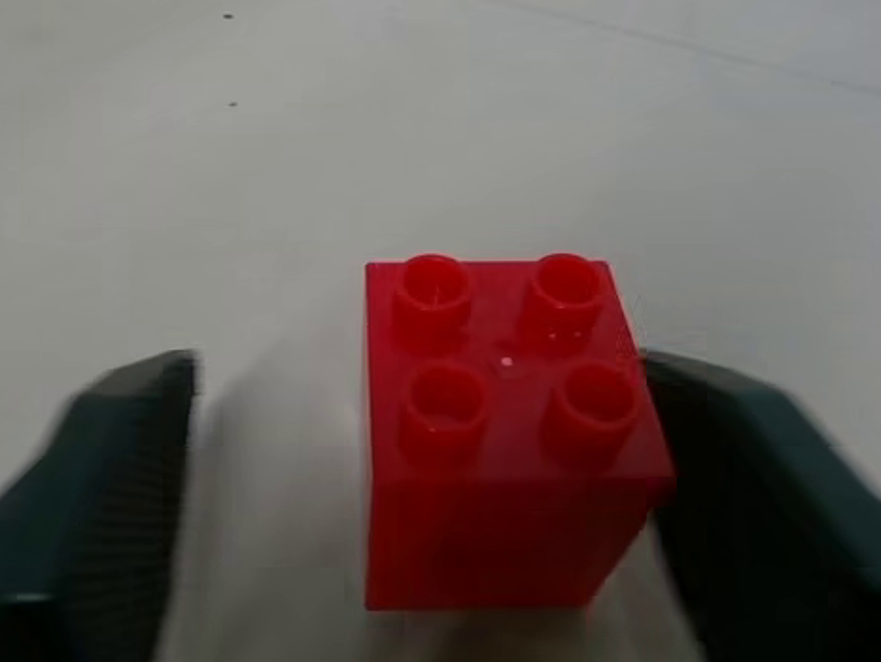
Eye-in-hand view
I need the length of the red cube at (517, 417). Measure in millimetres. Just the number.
44

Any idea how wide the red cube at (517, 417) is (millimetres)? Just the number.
30

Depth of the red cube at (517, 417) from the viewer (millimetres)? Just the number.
79

